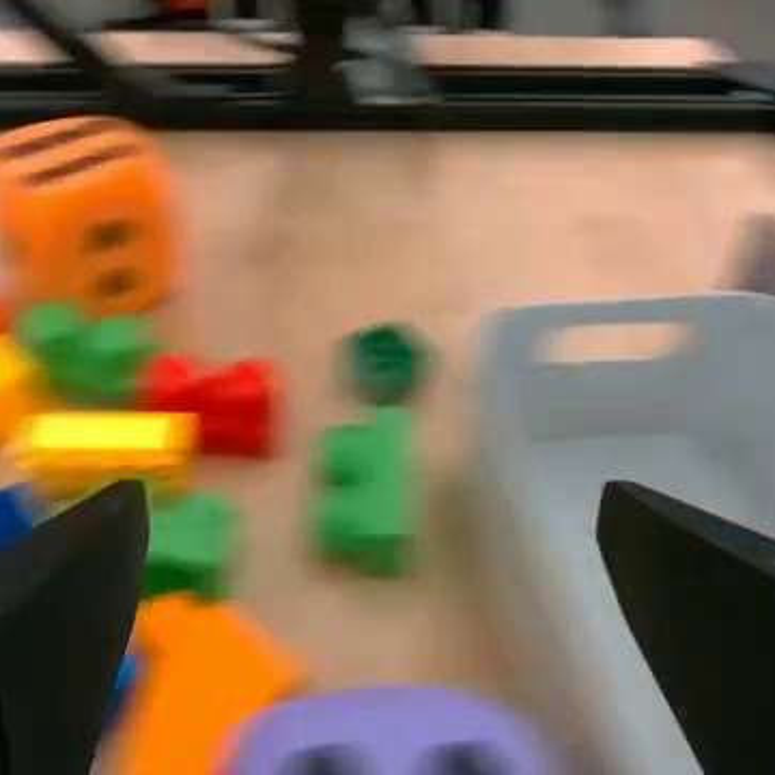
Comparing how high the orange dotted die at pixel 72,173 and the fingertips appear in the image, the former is higher.
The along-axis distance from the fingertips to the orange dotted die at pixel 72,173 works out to 25 cm.
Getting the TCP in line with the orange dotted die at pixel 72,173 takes 13 cm to the left and 4 cm up.
